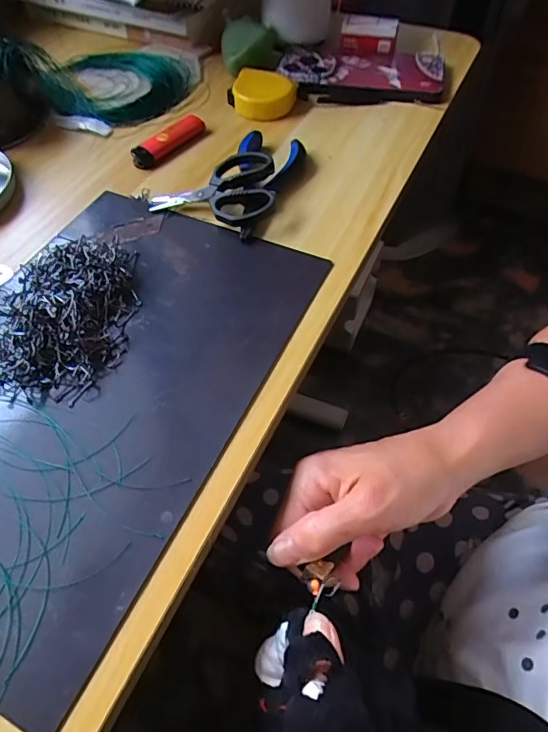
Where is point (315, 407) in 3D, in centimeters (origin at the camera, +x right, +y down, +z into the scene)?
(10.0, 10.0, 116.3)

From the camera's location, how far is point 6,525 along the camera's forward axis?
238mm

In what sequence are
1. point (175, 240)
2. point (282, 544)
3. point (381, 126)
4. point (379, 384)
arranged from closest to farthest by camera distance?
point (282, 544)
point (175, 240)
point (381, 126)
point (379, 384)

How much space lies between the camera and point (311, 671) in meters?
0.203

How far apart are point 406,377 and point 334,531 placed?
108.7 centimetres

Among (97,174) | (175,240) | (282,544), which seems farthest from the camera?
(97,174)

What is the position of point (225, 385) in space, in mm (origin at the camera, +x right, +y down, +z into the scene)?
(-29, 12, 287)

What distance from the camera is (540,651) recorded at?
0.315m

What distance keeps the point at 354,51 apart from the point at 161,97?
0.684 feet

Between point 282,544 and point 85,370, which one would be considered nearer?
point 282,544

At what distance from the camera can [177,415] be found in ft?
0.902

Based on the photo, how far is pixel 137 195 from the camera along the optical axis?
389 mm

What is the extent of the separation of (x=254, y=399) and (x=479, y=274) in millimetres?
1384

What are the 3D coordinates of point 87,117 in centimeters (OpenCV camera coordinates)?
(-17.6, -23.5, 44.8)

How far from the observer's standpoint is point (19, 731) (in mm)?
193

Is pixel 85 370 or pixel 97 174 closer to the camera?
pixel 85 370

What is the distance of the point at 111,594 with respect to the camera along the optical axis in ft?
0.724

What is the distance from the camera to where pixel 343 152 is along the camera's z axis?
0.425 m

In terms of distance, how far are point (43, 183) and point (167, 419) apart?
0.263 metres

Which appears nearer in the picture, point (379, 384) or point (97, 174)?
point (97, 174)

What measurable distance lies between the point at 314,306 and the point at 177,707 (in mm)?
902

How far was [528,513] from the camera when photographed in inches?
17.70

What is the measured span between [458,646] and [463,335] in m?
1.118
